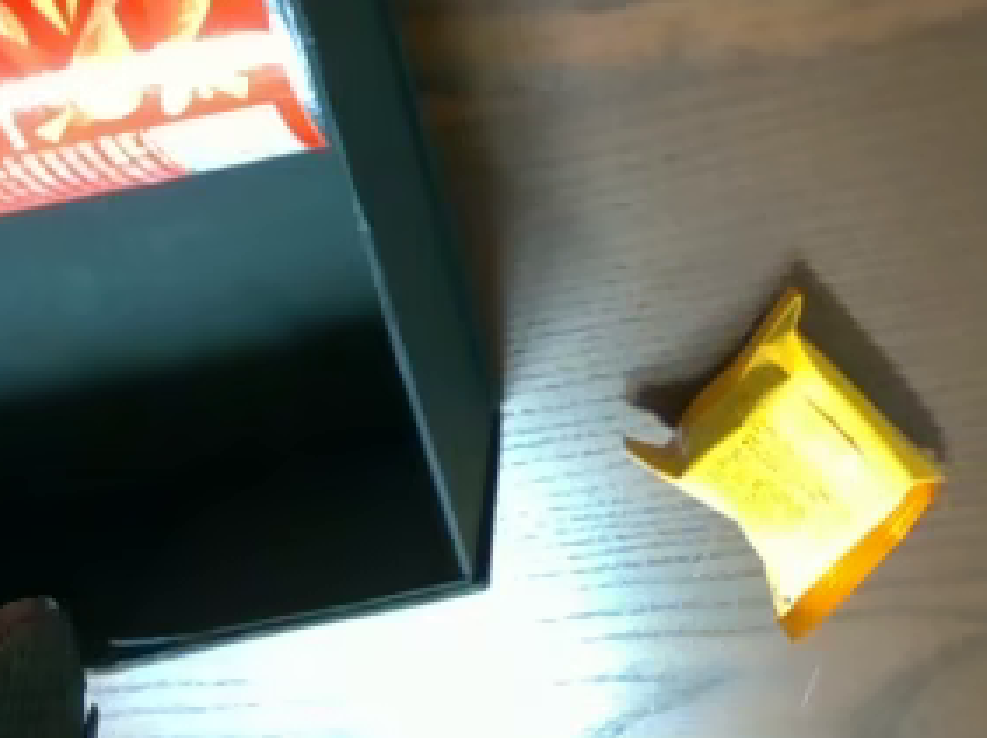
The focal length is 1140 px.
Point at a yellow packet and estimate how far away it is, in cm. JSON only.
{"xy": [785, 449], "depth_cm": 28.8}
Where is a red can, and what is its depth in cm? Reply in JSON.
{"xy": [15, 50], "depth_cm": 20.3}
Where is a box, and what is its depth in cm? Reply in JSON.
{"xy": [124, 407], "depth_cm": 29.9}
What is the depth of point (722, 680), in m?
0.343
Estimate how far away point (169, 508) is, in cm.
29.7
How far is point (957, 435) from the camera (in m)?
0.320
